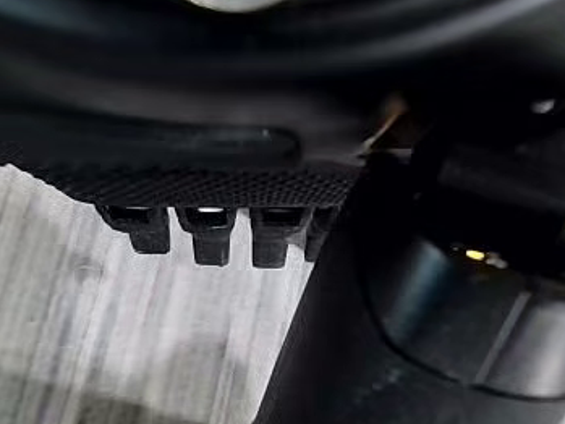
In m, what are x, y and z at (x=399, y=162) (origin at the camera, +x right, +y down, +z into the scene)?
(0.014, -0.006, 0.064)

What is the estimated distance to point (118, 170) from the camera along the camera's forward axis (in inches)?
3.28

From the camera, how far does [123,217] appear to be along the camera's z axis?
0.13 meters

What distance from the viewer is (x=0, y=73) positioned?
0.05m

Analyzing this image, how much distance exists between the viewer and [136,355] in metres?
0.53

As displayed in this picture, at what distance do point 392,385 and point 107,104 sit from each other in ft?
0.16

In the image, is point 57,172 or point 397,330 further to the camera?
point 57,172

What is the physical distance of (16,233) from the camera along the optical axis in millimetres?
473

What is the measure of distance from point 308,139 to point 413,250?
0.061 feet

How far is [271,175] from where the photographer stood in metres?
0.08

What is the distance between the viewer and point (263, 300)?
678mm

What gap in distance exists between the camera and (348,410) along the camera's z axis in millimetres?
62

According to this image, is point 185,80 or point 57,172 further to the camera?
point 57,172

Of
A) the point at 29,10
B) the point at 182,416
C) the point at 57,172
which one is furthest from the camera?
the point at 182,416

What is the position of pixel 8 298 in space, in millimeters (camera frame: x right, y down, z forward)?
(-268, 84, 457)

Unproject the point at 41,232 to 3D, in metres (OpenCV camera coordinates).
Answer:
(-0.247, 0.021, 0.489)

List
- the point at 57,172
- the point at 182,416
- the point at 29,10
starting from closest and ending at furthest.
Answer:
the point at 29,10
the point at 57,172
the point at 182,416

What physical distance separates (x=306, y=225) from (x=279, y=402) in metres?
0.07

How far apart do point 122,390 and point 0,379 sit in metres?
0.13

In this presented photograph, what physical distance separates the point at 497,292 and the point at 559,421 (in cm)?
2.4

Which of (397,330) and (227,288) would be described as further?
(227,288)

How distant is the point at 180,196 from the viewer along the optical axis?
3.60 inches

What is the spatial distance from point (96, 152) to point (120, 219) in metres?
0.07
